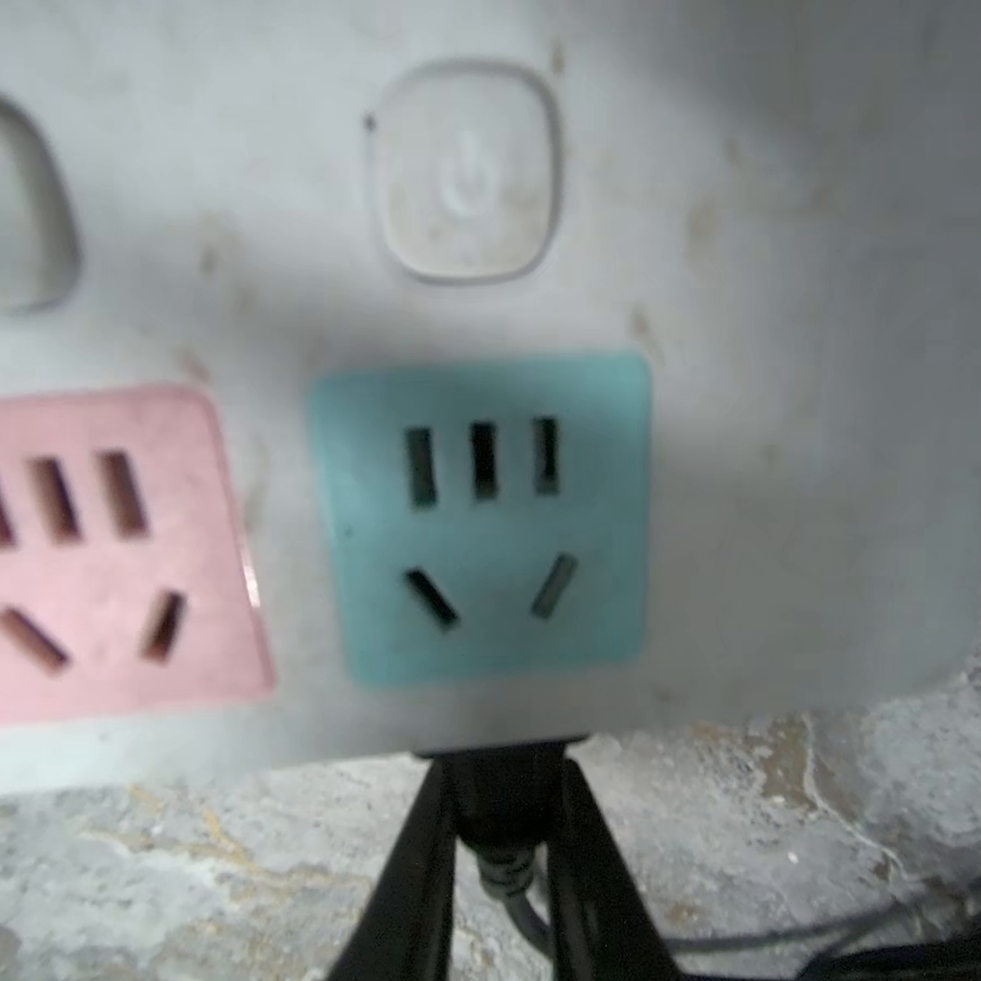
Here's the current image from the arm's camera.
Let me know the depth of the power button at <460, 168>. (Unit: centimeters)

Looks like 5.1 centimeters.

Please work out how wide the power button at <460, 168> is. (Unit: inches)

roughly 0.7 inches

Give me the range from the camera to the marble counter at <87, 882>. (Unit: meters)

Its depth is about 0.106 meters.

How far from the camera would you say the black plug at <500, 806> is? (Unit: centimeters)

7.8 centimeters.

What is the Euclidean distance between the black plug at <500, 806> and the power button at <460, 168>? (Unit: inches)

Around 3.0 inches, point to point.

